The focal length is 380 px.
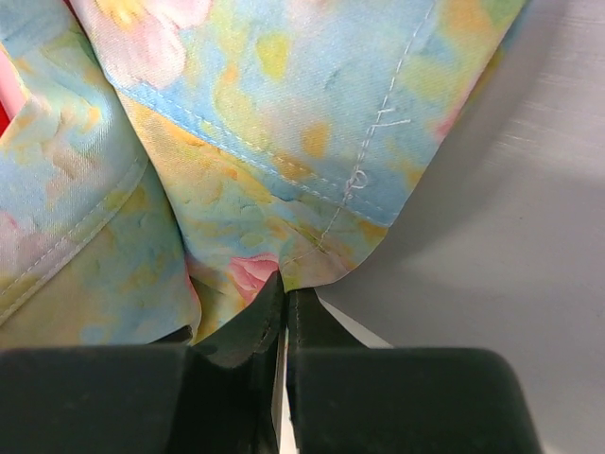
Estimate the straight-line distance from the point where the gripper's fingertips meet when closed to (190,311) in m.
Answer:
0.05

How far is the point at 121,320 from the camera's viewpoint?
0.419 feet

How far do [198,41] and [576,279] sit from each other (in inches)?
3.75

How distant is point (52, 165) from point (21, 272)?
3.1cm

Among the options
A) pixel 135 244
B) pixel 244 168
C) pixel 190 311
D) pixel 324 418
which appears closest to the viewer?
pixel 324 418

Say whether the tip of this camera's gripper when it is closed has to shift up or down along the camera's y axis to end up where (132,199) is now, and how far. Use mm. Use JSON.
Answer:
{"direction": "up", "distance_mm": 29}

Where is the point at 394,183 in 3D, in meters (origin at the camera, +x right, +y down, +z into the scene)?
(0.020, -0.010, 0.084)

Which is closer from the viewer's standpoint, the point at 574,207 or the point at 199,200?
the point at 574,207

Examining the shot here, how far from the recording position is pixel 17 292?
0.324 ft

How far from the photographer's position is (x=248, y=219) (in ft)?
0.38

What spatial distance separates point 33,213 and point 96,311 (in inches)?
1.43

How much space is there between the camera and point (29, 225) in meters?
0.10

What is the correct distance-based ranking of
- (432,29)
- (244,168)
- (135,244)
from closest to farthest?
(432,29) → (244,168) → (135,244)

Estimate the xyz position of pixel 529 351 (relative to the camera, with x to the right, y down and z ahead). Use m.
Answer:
(0.054, 0.029, 0.088)

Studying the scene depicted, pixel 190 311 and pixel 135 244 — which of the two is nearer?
pixel 135 244

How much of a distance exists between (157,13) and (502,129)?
0.267 feet

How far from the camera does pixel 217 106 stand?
9.2 cm

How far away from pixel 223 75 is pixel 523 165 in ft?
0.22

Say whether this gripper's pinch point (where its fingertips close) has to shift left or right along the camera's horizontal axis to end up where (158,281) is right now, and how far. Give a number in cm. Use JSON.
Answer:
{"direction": "left", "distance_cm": 4.8}

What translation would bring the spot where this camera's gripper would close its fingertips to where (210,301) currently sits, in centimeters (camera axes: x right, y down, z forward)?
(-3.6, 1.2, 1.4)

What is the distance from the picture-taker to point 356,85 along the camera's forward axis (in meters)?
0.07

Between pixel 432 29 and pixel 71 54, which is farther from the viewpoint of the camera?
pixel 71 54

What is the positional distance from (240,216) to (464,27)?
0.252ft

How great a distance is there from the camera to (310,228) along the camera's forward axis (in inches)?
4.13

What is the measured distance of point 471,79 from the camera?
6.5 cm

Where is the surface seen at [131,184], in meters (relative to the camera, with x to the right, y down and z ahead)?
(-0.056, -0.015, 0.121)

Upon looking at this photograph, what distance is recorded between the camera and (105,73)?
106mm
